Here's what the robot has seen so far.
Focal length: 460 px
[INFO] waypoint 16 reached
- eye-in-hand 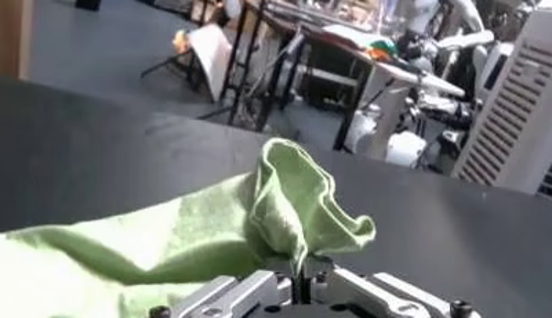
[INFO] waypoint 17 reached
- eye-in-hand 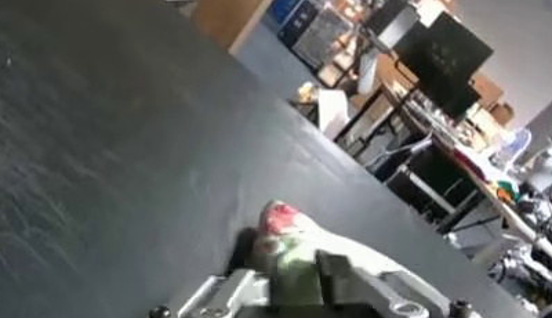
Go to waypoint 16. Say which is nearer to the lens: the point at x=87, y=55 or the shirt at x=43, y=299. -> the shirt at x=43, y=299
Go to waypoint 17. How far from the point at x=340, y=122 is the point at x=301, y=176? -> about 3.11m
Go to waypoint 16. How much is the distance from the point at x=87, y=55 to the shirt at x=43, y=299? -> about 3.46m
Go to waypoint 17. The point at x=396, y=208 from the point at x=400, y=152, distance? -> about 1.74m
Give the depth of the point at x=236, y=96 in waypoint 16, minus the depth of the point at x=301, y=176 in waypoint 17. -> 1.97m
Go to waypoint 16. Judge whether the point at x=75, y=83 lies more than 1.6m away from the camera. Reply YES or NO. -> YES
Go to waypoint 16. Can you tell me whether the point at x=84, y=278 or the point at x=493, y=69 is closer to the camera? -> the point at x=84, y=278
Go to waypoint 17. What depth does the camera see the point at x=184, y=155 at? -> about 0.32m
